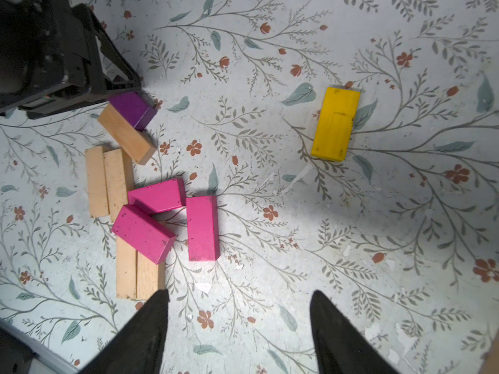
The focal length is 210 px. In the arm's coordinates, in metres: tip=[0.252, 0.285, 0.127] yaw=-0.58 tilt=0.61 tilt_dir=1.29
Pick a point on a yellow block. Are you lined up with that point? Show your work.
Yellow block: pixel (335, 125)
Spot straight below the gripper: (265, 252)
Gap right in the picture ~ 0.066 m
Gap up in the picture ~ 0.110 m
Picture right, in the arm's axes = (cos(yaw), sin(yaw)) = (cos(-0.58), sin(-0.58)) = (0.836, -0.548)
Picture up, in the arm's axes = (-sin(yaw), cos(yaw)) = (0.548, 0.836)
Move = gap right * picture right + gap up * picture up = 0.066 * (0.836, -0.548) + 0.110 * (0.548, 0.836) = (0.115, 0.056) m
Goal = tip + move = (0.252, 0.285) + (0.115, 0.056) = (0.367, 0.341) m
Length of the move = sqrt(0.115**2 + 0.056**2) = 0.128 m
Lined up (within 0.02 m)? 0.128 >= 0.02, so no
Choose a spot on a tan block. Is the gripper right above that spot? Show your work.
Tan block: pixel (127, 134)
Spot straight below the gripper: (265, 252)
Gap right in the picture ~ -0.151 m
Gap up in the picture ~ 0.116 m
Picture right, in the arm's axes = (cos(yaw), sin(yaw)) = (cos(-0.58), sin(-0.58)) = (0.836, -0.548)
Picture up, in the arm's axes = (-sin(yaw), cos(yaw)) = (0.548, 0.836)
Move = gap right * picture right + gap up * picture up = -0.151 * (0.836, -0.548) + 0.116 * (0.548, 0.836) = (-0.063, 0.180) m
Goal = tip + move = (0.252, 0.285) + (-0.063, 0.180) = (0.189, 0.465) m
Length of the move = sqrt((-0.063)**2 + 0.180**2) = 0.191 m
Lined up (within 0.02 m)? 0.191 >= 0.02, so no
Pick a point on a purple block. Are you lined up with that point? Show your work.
Purple block: pixel (133, 108)
Spot straight below the gripper: (265, 252)
Gap right in the picture ~ -0.143 m
Gap up in the picture ~ 0.143 m
Picture right, in the arm's axes = (cos(yaw), sin(yaw)) = (cos(-0.58), sin(-0.58)) = (0.836, -0.548)
Picture up, in the arm's axes = (-sin(yaw), cos(yaw)) = (0.548, 0.836)
Move = gap right * picture right + gap up * picture up = -0.143 * (0.836, -0.548) + 0.143 * (0.548, 0.836) = (-0.041, 0.198) m
Goal = tip + move = (0.252, 0.285) + (-0.041, 0.198) = (0.211, 0.483) m
Length of the move = sqrt((-0.041)**2 + 0.198**2) = 0.202 m
Lined up (within 0.02 m)? 0.202 >= 0.02, so no
